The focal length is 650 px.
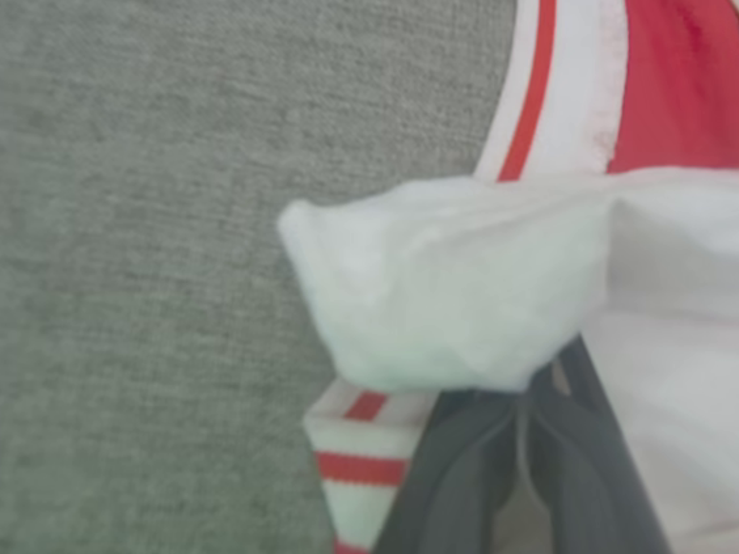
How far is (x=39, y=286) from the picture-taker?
103mm

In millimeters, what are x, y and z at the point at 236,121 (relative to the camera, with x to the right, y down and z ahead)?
(-21, -26, 114)

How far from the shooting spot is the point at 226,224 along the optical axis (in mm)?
107

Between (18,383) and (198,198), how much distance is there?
0.112 ft

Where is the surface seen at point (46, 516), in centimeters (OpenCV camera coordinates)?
(-4.0, 3.0, 9.4)

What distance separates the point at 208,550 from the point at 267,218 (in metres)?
0.048

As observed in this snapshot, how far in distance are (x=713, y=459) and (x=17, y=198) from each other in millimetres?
111

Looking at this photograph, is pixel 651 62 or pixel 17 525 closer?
pixel 17 525

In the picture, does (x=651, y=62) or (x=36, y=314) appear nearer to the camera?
(x=36, y=314)

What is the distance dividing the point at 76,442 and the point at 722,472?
9.2cm

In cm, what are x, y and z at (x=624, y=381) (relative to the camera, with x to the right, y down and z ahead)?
(3.9, 1.7, 9.5)

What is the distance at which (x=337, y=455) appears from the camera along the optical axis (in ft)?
0.316

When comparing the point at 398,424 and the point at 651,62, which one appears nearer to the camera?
the point at 398,424

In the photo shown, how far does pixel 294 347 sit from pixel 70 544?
36 mm

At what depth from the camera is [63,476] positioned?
9.5 cm

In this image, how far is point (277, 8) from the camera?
4.86 inches

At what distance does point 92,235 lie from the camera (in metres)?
0.106

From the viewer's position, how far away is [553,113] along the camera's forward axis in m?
0.117

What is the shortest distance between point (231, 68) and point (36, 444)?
0.064 m

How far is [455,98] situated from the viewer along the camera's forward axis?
0.120 meters

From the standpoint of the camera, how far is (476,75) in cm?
12.2
